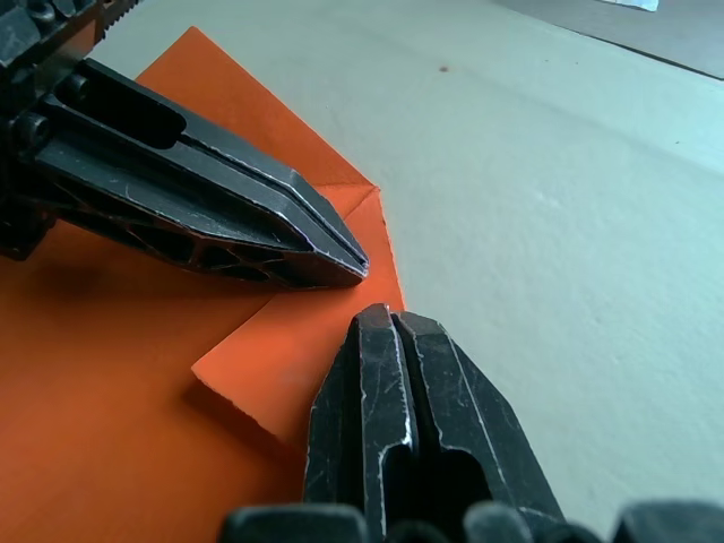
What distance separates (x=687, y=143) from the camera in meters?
0.146

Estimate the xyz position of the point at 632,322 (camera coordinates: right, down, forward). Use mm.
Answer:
(66, 13, 107)

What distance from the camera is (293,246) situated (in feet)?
0.319

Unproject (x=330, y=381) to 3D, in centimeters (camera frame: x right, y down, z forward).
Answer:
(-0.5, 1.9, 7.4)

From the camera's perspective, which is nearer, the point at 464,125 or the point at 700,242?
the point at 700,242

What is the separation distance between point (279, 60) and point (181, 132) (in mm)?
91

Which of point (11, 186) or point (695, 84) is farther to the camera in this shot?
point (695, 84)

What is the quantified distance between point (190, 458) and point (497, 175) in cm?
11.1

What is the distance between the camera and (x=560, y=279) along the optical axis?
11.4cm

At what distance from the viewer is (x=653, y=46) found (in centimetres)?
18.2

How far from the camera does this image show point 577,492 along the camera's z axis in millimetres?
84

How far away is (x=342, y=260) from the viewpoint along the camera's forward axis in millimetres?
105

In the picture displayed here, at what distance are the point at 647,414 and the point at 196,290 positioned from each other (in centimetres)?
10.9

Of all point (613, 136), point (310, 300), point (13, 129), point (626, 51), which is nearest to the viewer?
point (13, 129)

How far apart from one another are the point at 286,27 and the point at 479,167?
4.16 inches

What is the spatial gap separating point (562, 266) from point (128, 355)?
0.112 m

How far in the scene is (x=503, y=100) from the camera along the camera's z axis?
156 millimetres

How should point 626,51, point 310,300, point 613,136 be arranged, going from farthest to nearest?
point 626,51
point 613,136
point 310,300

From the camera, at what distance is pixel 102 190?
84 millimetres

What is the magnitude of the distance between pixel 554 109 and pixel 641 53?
0.065 metres

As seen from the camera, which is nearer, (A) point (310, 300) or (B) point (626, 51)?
(A) point (310, 300)

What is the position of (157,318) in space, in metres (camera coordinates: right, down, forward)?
(-0.051, 0.013, 0.110)

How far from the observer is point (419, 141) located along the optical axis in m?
0.143
